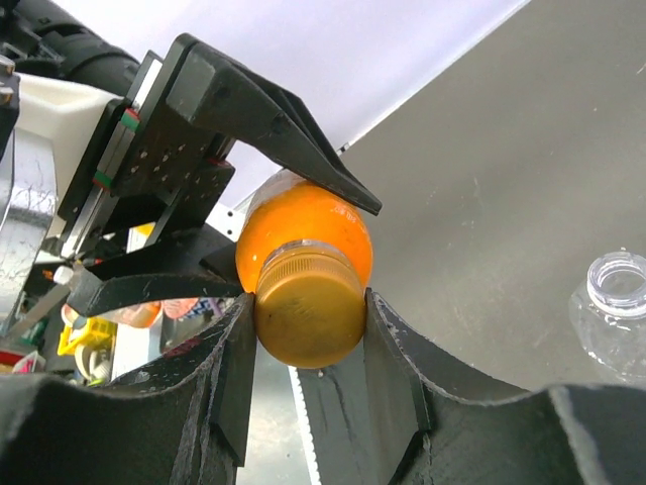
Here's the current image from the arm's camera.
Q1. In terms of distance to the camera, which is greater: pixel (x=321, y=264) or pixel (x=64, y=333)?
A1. Pixel (x=64, y=333)

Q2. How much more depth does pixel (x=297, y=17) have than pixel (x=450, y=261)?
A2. 12.5 centimeters

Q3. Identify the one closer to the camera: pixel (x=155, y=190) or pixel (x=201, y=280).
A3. Pixel (x=155, y=190)

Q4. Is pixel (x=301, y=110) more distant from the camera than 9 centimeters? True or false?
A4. True

